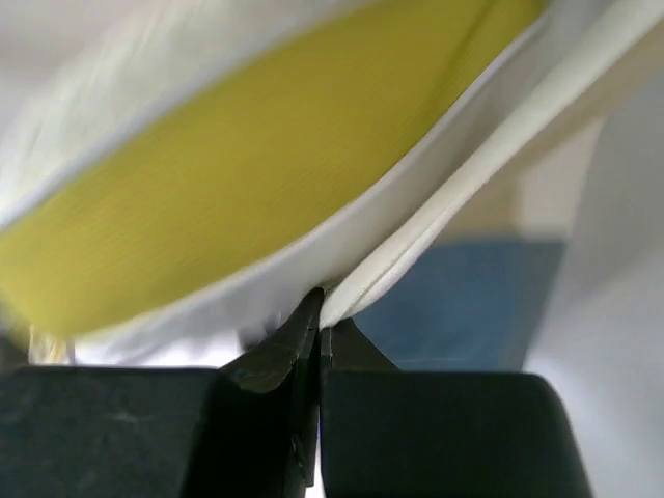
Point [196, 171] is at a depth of 5.7 in.
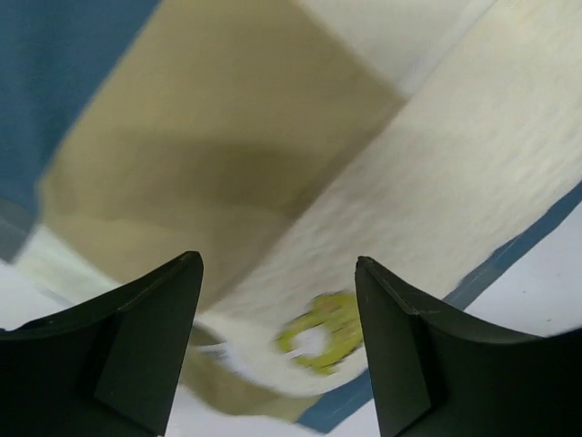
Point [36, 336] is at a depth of 2.4 in.
